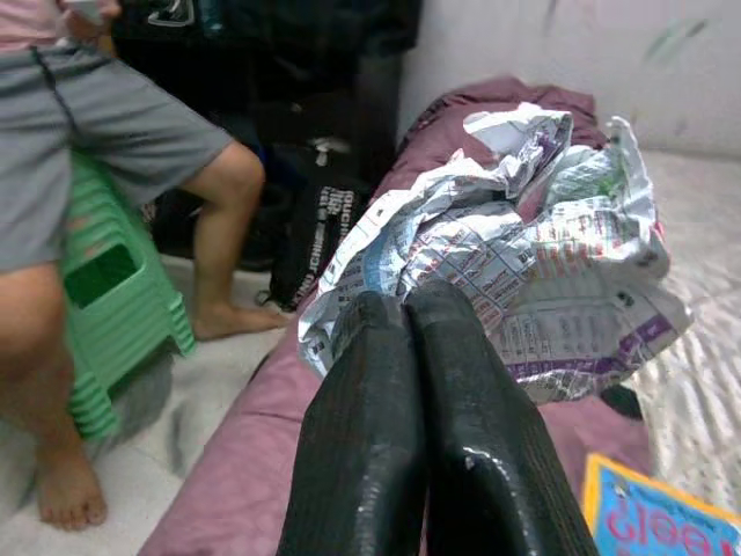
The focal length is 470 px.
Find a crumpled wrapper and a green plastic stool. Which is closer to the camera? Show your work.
Crumpled wrapper: at (520, 249), depth ≈ 12.8 cm
Green plastic stool: at (109, 301), depth ≈ 90.0 cm
Compare the depths: 12.8 < 90.0
Closer to the camera: crumpled wrapper
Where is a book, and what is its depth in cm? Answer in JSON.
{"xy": [648, 514], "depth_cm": 41.3}
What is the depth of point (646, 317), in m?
0.13
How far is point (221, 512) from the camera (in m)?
0.39
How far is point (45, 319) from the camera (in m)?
0.61
